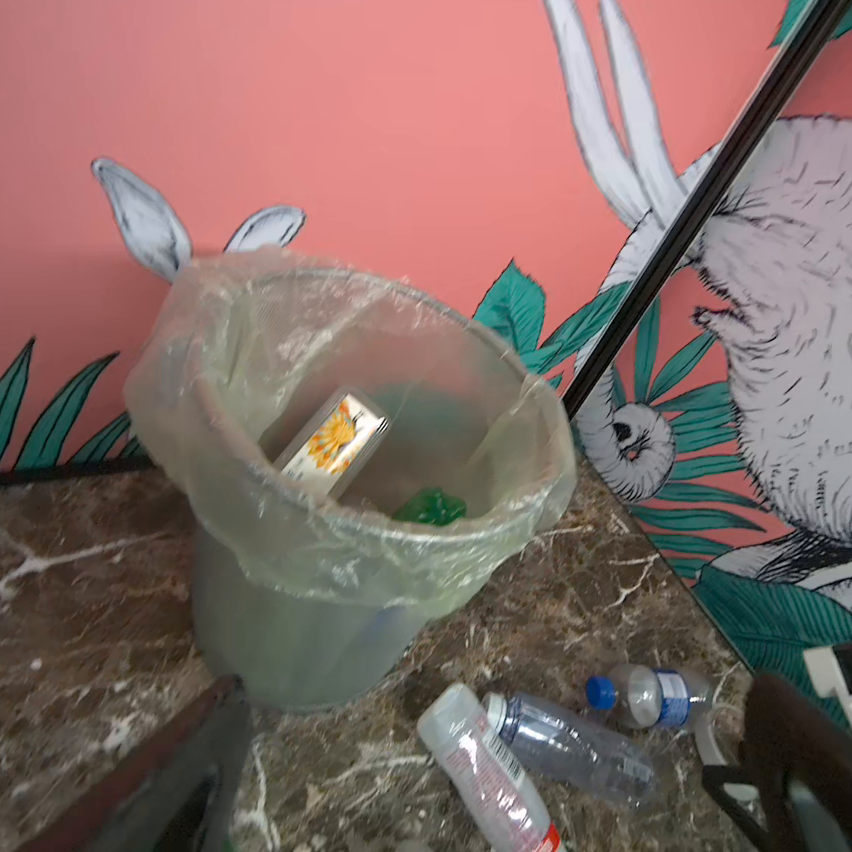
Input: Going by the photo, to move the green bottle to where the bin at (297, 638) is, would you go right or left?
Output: Left
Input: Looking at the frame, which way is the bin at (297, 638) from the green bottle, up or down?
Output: Down
